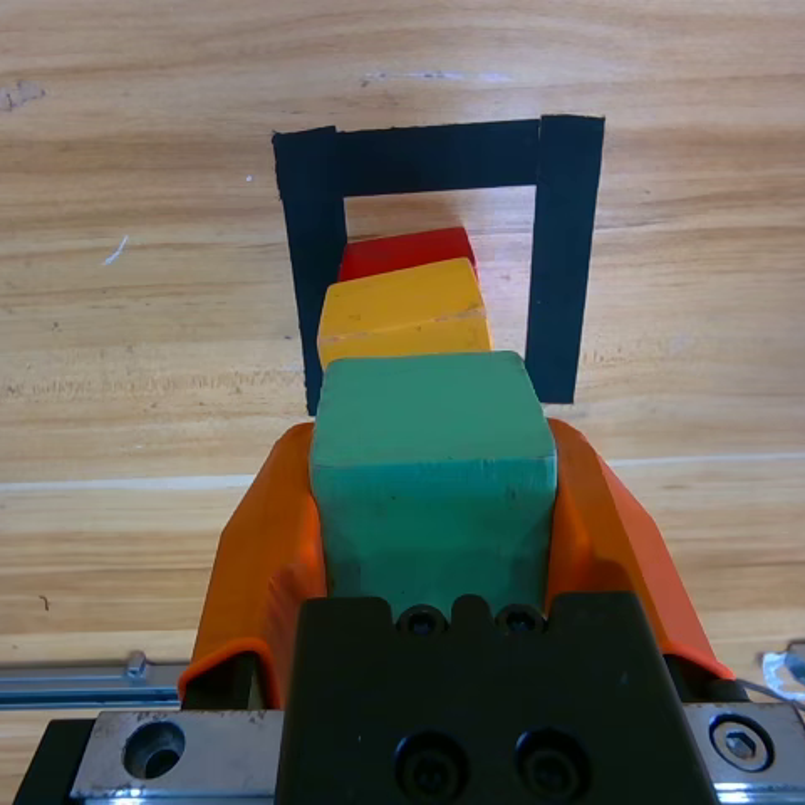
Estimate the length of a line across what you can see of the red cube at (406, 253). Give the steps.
Physical span ≈ 4.1 cm
Edges: (342, 259), (471, 247)
Apparent span = √((471 - 342)² + (259 - 247)²) = 130 px
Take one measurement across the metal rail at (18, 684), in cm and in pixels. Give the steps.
Physical span ≈ 2.2 cm
Edges: (18, 665), (19, 710)
Apparent span = √((19 - 18)² + (710 - 665)²) = 45 px
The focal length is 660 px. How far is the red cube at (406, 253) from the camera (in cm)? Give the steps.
Depth = focal length · physical span / apparent span = 660 · 4.1 / 130 = 20.8 cm
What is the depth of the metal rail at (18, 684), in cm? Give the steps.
Depth = focal length · physical span / apparent span = 660 · 2.2 / 45 = 32.3 cm
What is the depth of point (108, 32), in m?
0.19
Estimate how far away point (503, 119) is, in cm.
20.1
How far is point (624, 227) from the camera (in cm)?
21.8
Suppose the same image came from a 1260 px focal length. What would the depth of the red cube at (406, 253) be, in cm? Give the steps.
Depth = focal length · physical span / apparent span = 1260 · 4.1 / 130 = 39.7 cm
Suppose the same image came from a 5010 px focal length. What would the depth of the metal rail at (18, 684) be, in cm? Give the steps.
Depth = focal length · physical span / apparent span = 5010 · 2.2 / 45 = 244.9 cm
